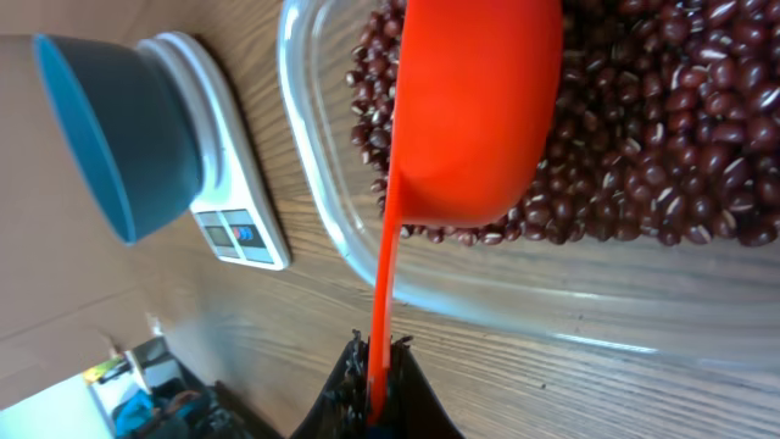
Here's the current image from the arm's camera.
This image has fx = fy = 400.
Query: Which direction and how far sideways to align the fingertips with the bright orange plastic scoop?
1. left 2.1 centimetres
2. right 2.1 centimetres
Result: 2. right 2.1 centimetres
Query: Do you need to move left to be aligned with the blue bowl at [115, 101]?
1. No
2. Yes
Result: 2. Yes
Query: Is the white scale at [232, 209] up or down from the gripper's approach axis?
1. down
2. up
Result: 1. down
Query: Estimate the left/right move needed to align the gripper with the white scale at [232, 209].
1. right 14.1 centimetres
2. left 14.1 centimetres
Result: 2. left 14.1 centimetres
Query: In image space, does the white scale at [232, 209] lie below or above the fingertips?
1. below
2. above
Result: 2. above
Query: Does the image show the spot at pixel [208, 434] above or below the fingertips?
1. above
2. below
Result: 2. below
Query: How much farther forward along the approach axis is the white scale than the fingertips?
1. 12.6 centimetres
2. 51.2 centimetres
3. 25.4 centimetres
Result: 3. 25.4 centimetres
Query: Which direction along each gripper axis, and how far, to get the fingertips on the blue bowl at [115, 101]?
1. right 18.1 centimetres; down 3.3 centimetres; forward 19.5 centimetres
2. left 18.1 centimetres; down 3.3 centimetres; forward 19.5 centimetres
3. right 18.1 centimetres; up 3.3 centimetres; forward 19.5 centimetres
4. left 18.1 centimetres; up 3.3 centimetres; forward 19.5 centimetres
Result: 4. left 18.1 centimetres; up 3.3 centimetres; forward 19.5 centimetres
